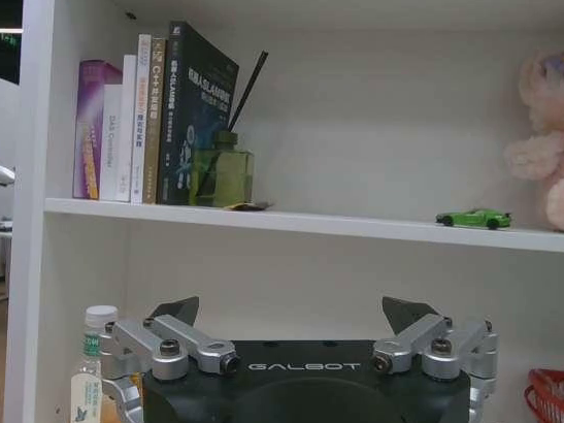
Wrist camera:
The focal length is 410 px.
Operator: Between the tiny green toy car at (x=473, y=218) and the point at (x=558, y=196), what's the distance (millimeters)? Number only.
Robot: 132
Operator: How far into the scene is the tiny green toy car at (x=473, y=218), counting from the camera (millimeters)? Number only.
Robot: 478
Operator: For this image, determine the depth of the point at (x=222, y=72). (Unit: millimeters) Number only.
Robot: 679
Operator: Is the point at (x=214, y=260) nearer than 1700 millimetres to the camera or not? Reply YES or NO.
Robot: YES.
Operator: From where this photo was taken, how far away is the point at (x=558, y=196) (millimeters)? Number only.
Robot: 516
Operator: distance the point at (x=214, y=260) and the point at (x=105, y=93)
(Unit: millimeters) Number only.
Robot: 338
